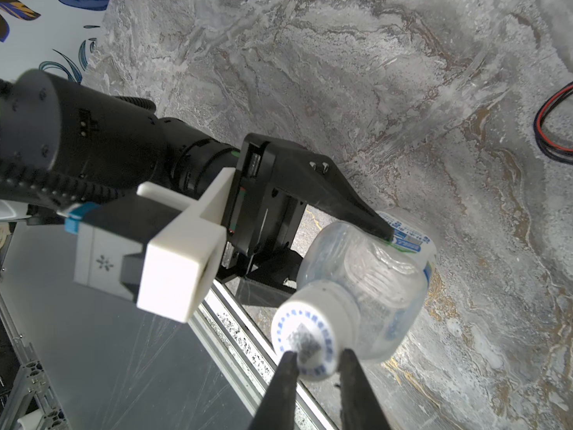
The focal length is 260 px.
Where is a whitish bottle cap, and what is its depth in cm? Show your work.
Pixel: (314, 328)
Edges: (286, 301), (343, 349)
Apparent size = √((343 - 286)² + (349 - 301)²) = 75 px
Physical size ≈ 2.5 cm
Distance from the camera = focal length · physical size / apparent size = 260 · 2.5 / 75 = 8.7 cm
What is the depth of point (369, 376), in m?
0.29
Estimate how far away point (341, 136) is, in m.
0.30
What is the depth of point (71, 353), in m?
0.52
